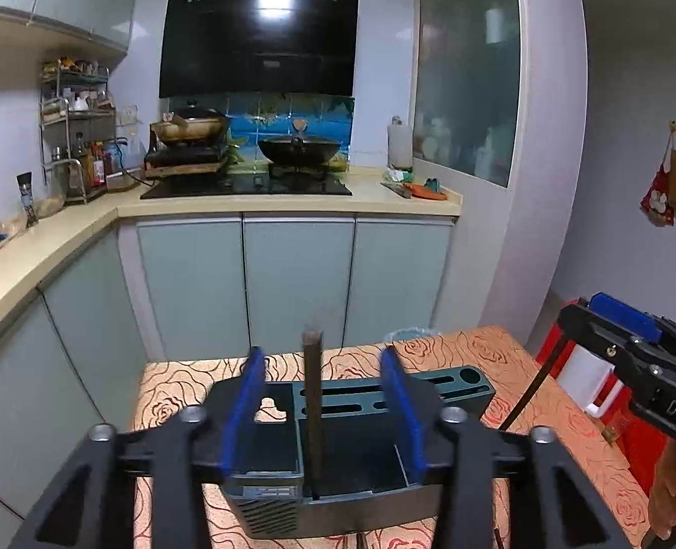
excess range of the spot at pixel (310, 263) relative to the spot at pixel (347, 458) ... 84.0 centimeters.
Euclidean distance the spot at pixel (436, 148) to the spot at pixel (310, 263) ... 74.6 centimeters.
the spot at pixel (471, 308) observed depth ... 101.9 centimeters.
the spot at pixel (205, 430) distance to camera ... 6.9 centimeters.
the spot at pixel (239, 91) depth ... 111.7 centimeters.
